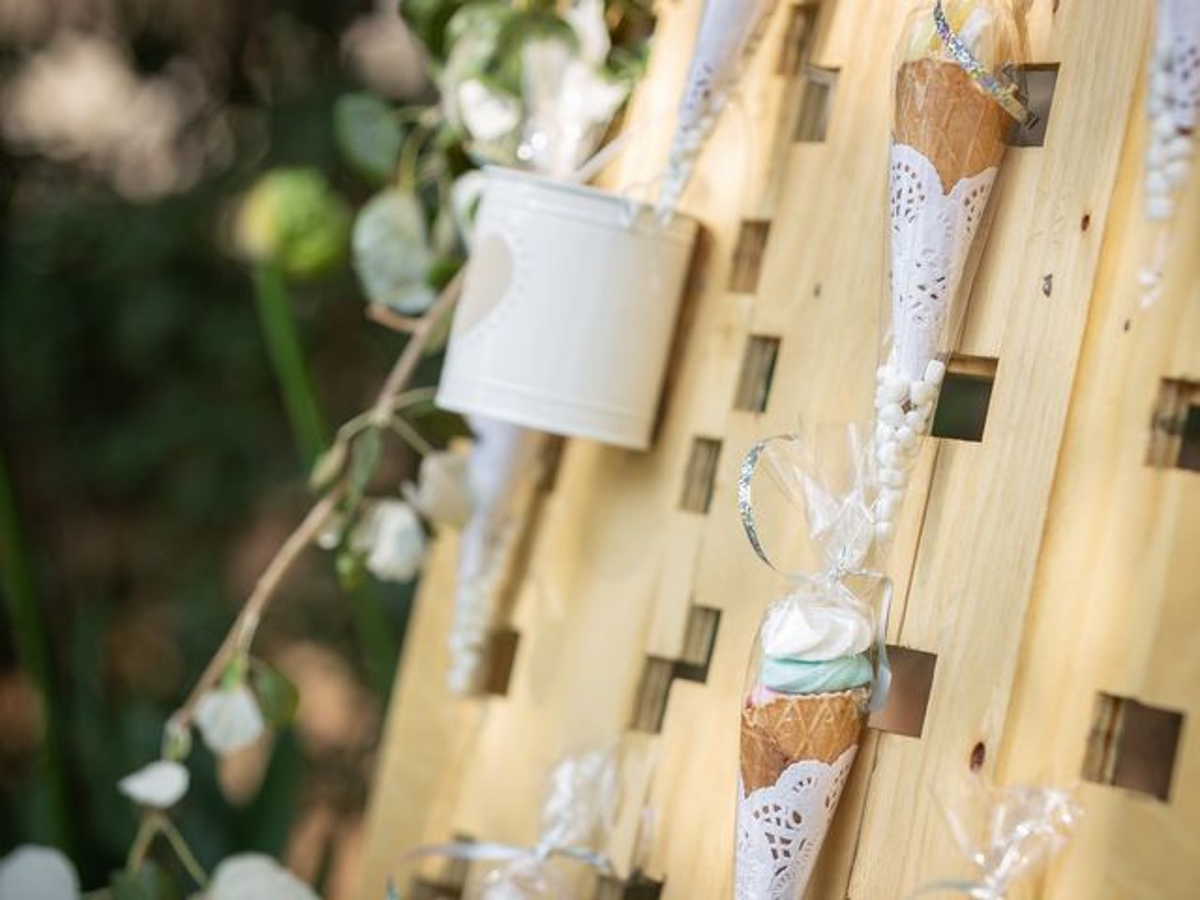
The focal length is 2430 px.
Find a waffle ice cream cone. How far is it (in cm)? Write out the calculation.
Pixel: (949, 119)
Opposite edges: (902, 64), (989, 167)
Span in the image = sqrt((989 - 902)^2 + (167 - 64)^2) = 135 px
Actual span: about 5.0 cm
Distance = focal length * actual span / span in the image = 2430 * 5.0 / 135 = 90.0 cm
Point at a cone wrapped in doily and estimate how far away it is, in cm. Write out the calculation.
Pixel: (797, 732)
Opposite edges: (741, 756), (869, 700)
Span in the image = sqrt((869 - 741)^2 + (756 - 700)^2) = 140 px
Actual span: about 5.2 cm
Distance = focal length * actual span / span in the image = 2430 * 5.2 / 140 = 90.3 cm
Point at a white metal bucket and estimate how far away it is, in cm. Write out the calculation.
Pixel: (565, 312)
Opposite edges: (550, 432), (580, 188)
Span in the image = sqrt((580 - 550)^2 + (432 - 188)^2) = 246 px
Actual span: about 10.8 cm
Distance = focal length * actual span / span in the image = 2430 * 10.8 / 246 = 106.7 cm
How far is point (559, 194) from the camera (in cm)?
106.5
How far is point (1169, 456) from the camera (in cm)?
85.9
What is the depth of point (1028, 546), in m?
0.89
